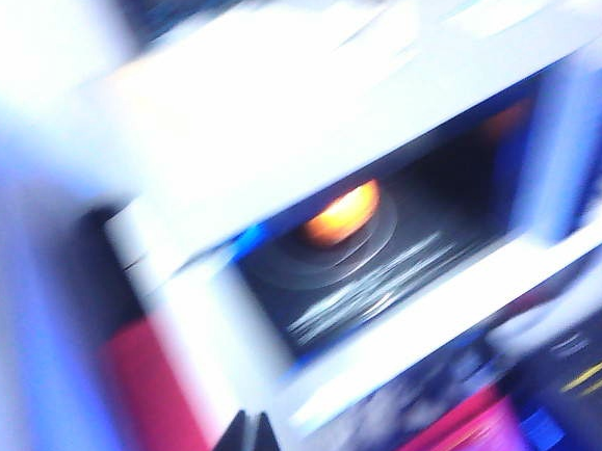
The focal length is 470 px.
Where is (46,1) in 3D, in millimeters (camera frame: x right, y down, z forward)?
(-372, -327, 693)

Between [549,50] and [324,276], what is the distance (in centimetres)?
30.2

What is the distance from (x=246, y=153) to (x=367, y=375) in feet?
0.941

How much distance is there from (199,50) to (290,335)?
301mm

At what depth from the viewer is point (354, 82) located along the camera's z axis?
392mm

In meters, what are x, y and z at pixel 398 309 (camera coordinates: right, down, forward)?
(0.107, 0.092, 0.516)

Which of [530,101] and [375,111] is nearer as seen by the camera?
[375,111]

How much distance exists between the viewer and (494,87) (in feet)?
1.191

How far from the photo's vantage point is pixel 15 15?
2.251 feet

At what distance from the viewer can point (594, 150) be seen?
0.447m

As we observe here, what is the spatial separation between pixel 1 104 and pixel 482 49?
71.8 centimetres

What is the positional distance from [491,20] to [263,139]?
0.807ft

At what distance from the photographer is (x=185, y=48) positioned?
475 millimetres

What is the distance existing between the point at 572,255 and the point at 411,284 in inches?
8.62

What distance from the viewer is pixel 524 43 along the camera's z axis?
39.8 centimetres

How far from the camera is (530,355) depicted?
2.465 ft

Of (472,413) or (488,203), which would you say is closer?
(488,203)

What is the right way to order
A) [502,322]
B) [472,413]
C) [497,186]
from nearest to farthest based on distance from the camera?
[497,186]
[472,413]
[502,322]

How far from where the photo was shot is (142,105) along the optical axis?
41.6 cm

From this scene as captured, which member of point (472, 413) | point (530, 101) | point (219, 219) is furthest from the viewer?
point (472, 413)

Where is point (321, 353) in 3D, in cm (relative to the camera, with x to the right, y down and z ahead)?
(2.2, 13.4, 48.9)

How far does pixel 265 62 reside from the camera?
431 mm

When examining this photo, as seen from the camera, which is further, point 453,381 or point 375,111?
point 453,381
